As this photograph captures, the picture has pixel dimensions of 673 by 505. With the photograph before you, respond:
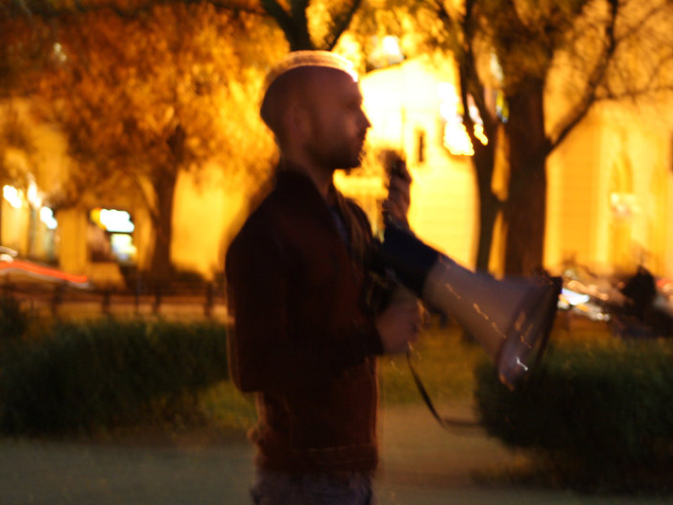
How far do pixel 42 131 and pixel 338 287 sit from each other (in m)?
34.0

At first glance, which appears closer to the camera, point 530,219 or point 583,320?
point 530,219

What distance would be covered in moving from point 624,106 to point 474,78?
2.50 m

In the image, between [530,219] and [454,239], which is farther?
[454,239]

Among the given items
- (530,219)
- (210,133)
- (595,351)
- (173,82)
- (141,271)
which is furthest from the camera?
(141,271)

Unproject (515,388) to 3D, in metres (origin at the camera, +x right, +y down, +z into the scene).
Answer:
(0.39, 0.30, 2.34)

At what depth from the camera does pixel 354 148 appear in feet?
8.48

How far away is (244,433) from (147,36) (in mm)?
13897

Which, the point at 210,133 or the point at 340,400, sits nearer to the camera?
the point at 340,400

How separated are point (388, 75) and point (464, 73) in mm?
21938

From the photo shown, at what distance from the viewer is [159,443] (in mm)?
9447

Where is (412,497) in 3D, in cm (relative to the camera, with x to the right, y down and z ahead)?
(54, 173, 758)

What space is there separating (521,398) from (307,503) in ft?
17.7

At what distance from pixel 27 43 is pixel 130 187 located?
21.7 metres

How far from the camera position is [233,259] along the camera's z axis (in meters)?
2.46

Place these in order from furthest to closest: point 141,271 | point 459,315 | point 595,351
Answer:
point 141,271 > point 595,351 > point 459,315

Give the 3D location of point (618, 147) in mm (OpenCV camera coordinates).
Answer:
(10621, -3968, 40366)

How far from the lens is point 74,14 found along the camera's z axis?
12.7 m

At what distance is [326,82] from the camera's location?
259 centimetres

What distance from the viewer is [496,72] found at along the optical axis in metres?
17.6

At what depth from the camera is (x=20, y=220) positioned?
40448 millimetres

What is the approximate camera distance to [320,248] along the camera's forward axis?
2.48 meters

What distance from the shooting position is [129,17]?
41.8 ft
